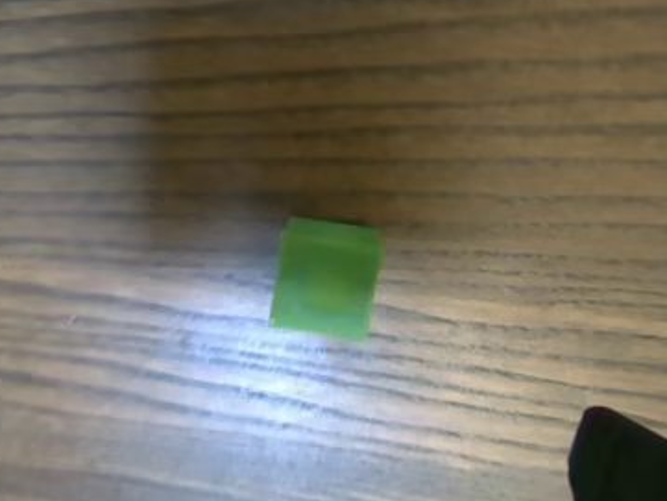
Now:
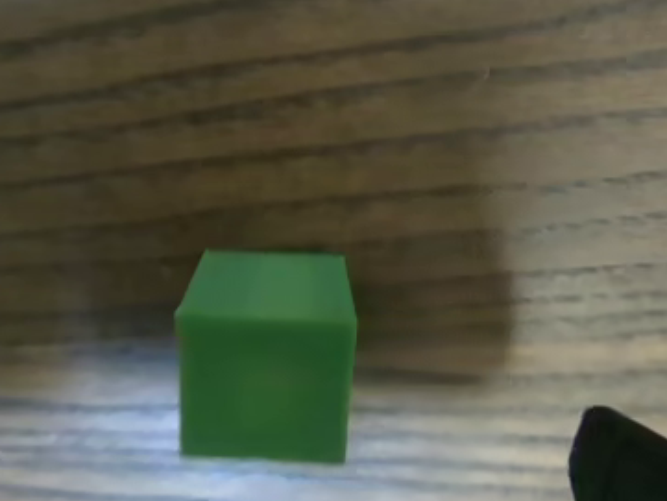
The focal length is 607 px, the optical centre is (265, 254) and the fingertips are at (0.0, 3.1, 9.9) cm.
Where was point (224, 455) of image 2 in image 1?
[297, 327]
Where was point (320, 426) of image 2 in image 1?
[354, 314]
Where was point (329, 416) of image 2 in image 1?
[360, 311]
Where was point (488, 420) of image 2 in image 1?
[458, 353]
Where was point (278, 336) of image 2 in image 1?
[337, 254]
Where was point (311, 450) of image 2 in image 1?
[347, 329]
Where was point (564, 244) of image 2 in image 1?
[512, 237]
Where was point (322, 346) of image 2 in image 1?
[361, 266]
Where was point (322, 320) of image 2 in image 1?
[363, 250]
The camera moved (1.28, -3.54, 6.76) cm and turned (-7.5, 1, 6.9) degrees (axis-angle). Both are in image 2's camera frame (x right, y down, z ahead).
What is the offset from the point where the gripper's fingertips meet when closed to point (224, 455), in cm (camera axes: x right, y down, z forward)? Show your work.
In image 1: (297, 327)
Lens distortion: small
Corrected for the turn = (297, 327) rotated by (7.5, -1, -6.9) degrees = (290, 244)
Shift in y = 244 - 455 = -211 px
Pixels from centre = 244 - 254 = -10 px
Depth = (focal length * move down - pixels from centre * move ahead) / shift = (607 * (-3.54) - (-10) * 6.76) / (-211) = (-2148.78 - (-67.6)) / (-211) = -2081.18 / (-211) = 9.9 cm
Right of the camera = (x - centre x) * depth / focal length = (224 - 265) * 9.9 / 607 = -0.7 cm
Down from the camera = (y - centre y) * depth / focal length = (455 - 254) * 9.9 / 607 = 3.3 cm
From the fingertips = (right, down, depth) - fingertips = (-0.7, 3.3, 9.9) - (0.0, 3.1, 9.9) = (-0.7, 0.2, 0.0) cm
Between the fingers? yes
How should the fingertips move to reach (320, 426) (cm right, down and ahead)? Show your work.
In image 1: (354, 314)
Lens distortion: small
Corrected for the turn = (354, 314) rotated by (7.5, -1, -6.9) degrees = (345, 224)
Shift in y = 224 - 426 = -202 px
Pixels from centre = 224 - 254 = -30 px
Depth = (focal length * move down - pixels from centre * move ahead) / shift = (607 * (-3.54) - (-30) * 6.76) / (-202) = (-2148.78 - (-202.8)) / (-202) = -1945.98 / (-202) = 9.6 cm
Right of the camera = (x - centre x) * depth / focal length = (320 - 265) * 9.6 / 607 = 0.9 cm
Down from the camera = (y - centre y) * depth / focal length = (426 - 254) * 9.6 / 607 = 2.7 cm
From the fingertips = (right, down, depth) - fingertips = (0.9, 2.7, 9.6) - (0.0, 3.1, 9.9) = (0.9, -0.4, -0.3) cm
Between the fingers? yes
